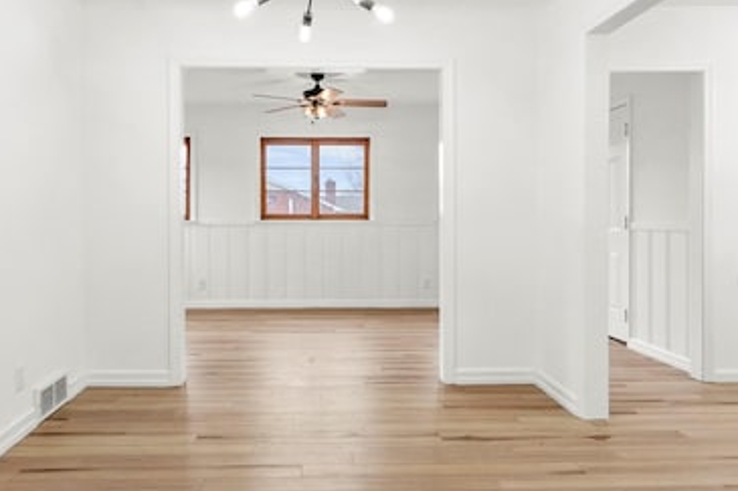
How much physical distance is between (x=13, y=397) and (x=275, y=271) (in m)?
4.62

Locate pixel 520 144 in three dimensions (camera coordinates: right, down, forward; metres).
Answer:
(1.01, -0.69, 4.34)

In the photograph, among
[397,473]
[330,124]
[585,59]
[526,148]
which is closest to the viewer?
[397,473]

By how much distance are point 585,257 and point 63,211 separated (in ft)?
10.0

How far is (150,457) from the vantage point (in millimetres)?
2994

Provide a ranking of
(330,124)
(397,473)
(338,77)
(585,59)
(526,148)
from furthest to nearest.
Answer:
(330,124), (338,77), (526,148), (585,59), (397,473)

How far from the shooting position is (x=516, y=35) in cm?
428

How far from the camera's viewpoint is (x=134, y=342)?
413cm

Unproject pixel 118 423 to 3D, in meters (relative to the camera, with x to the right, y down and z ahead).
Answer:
(-1.38, 0.97, 3.45)

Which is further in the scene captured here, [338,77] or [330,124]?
[330,124]

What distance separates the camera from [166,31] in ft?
13.1

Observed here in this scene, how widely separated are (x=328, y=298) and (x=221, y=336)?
194cm

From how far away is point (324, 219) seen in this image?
310 inches

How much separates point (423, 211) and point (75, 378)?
497 cm

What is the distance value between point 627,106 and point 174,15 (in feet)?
12.7

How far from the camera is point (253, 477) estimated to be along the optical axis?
2.80 metres

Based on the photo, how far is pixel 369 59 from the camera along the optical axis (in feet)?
13.7

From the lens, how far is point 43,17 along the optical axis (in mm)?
3313

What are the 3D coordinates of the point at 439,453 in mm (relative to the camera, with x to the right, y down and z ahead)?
(326, 984, 3139)

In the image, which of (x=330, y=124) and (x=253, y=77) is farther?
(x=330, y=124)

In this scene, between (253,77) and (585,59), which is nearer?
(585,59)

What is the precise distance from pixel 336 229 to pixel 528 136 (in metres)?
3.71

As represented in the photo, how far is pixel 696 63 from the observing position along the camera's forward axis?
14.8 feet
